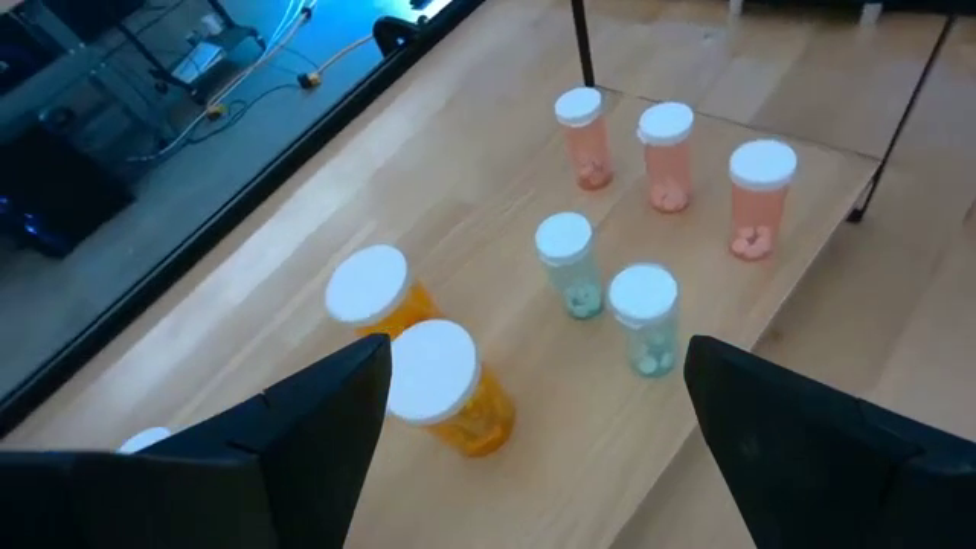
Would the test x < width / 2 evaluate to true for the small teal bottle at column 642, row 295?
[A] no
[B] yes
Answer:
[A]
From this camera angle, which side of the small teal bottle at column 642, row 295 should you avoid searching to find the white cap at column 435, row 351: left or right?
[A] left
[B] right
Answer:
[B]
